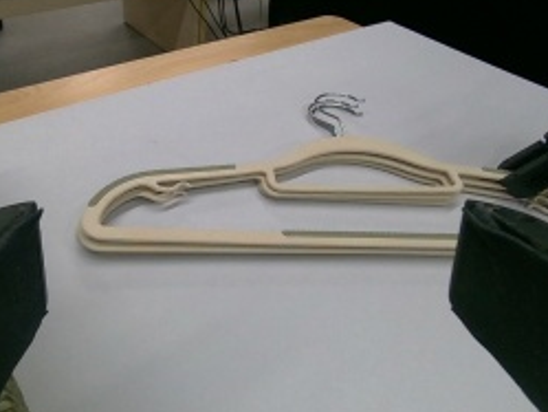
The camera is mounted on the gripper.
Question: How far into the scene is pixel x=366, y=142, counting from the camera?
Answer: 43.7cm.

Question: How far into the scene is pixel x=100, y=34, counting from the camera?
Answer: 197.7cm.

Question: How far into the scene is pixel x=177, y=324, counting from the camera?
Answer: 27.7cm.

Question: How far into the scene is pixel x=190, y=329, counting from the camera?
Answer: 27.6cm.

Question: How far into the scene is pixel x=516, y=353, counting from the camera?
Answer: 8.8cm.

Question: How far into the scene is pixel x=141, y=1, counting from the camera?
Answer: 193.9cm.

